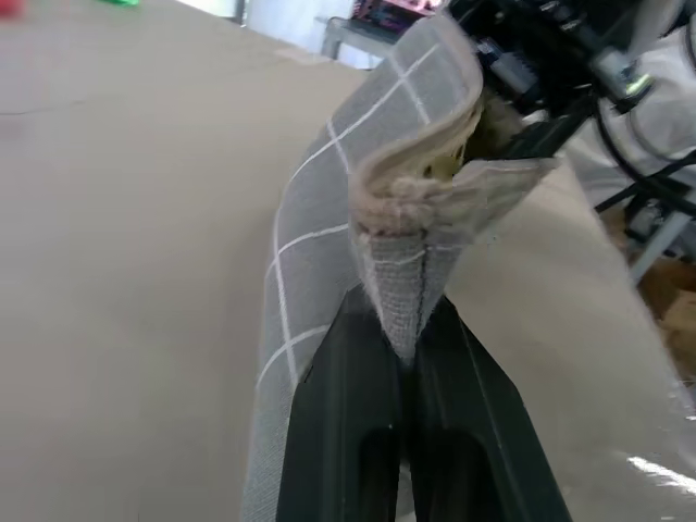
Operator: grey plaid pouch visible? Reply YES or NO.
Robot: YES
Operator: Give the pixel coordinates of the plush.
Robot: I can't find the plush in this picture.
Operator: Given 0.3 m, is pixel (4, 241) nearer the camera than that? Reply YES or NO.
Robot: YES
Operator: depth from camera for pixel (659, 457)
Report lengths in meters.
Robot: 0.170 m
